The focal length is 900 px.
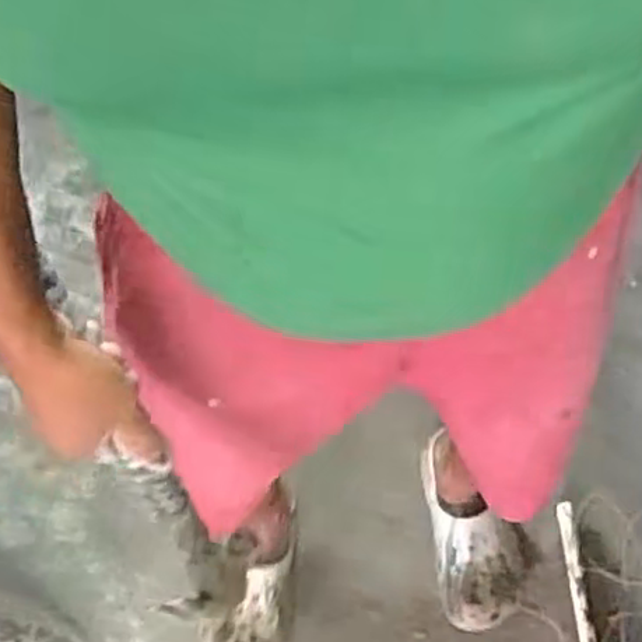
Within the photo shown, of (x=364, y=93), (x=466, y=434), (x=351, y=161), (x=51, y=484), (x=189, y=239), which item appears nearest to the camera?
(x=364, y=93)

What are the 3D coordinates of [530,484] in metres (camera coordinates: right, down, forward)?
(0.208, 0.162, 0.877)

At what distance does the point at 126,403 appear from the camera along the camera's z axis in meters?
0.601

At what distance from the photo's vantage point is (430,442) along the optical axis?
53.18 inches

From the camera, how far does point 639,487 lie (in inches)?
53.09

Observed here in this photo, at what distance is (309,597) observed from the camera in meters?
1.310

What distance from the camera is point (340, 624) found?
51.17 inches

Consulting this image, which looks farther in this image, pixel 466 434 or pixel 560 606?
pixel 560 606

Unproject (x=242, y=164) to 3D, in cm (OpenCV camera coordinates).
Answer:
(-2.8, -5.6, 33.0)

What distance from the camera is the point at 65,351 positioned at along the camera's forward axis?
565mm

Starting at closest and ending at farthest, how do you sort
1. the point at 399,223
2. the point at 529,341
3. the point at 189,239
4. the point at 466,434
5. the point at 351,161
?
1. the point at 351,161
2. the point at 399,223
3. the point at 189,239
4. the point at 529,341
5. the point at 466,434

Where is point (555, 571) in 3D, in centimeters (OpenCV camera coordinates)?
(34.0, 36.2, 127.7)

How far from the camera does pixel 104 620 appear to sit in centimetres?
131.1

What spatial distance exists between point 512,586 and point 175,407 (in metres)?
0.712

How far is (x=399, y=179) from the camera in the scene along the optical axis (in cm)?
32.8

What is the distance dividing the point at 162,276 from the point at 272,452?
203 mm

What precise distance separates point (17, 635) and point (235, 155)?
2.942 feet

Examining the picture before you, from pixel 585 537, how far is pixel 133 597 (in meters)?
0.672

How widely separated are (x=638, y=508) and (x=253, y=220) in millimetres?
1131

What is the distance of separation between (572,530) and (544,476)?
1.542ft

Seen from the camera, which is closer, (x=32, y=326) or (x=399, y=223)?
(x=399, y=223)

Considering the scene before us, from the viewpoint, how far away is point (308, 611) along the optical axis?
1.301 m

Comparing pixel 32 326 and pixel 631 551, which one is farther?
pixel 631 551
